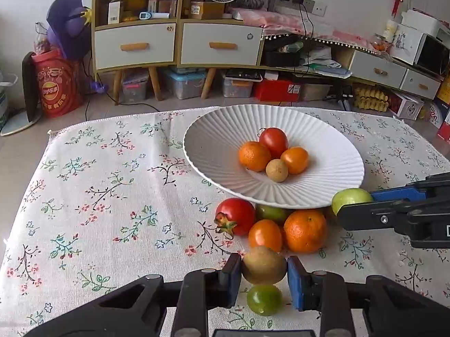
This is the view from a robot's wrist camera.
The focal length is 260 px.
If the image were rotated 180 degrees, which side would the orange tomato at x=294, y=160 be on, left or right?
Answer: Left.
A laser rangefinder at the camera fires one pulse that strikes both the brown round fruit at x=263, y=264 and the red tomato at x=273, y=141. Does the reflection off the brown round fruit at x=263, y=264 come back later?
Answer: No.
